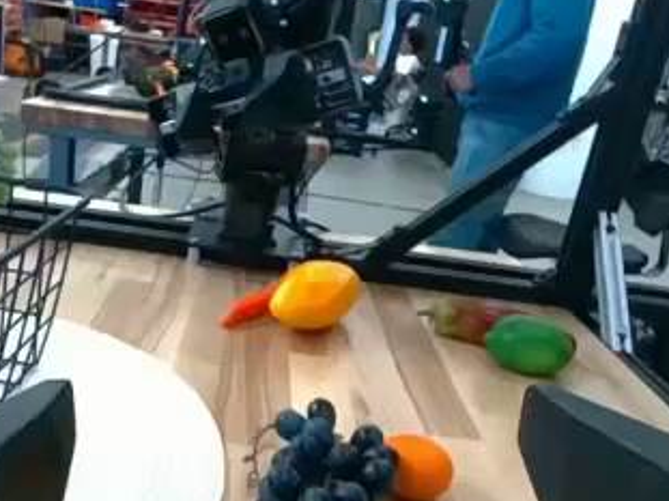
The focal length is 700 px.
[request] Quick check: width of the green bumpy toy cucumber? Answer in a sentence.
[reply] I'd say 4.8 centimeters.
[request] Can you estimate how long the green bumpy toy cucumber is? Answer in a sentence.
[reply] I'd guess 7.0 centimeters.
